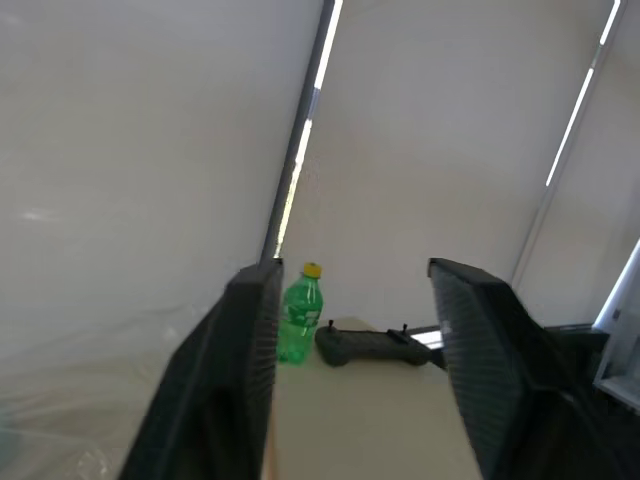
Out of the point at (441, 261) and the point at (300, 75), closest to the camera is the point at (441, 261).
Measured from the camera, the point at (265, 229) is 88.8cm away.
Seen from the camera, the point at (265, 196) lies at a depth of 85.7cm.
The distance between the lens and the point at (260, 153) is 81.5cm.
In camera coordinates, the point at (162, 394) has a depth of 6.4cm.
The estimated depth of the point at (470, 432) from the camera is 7.8cm.
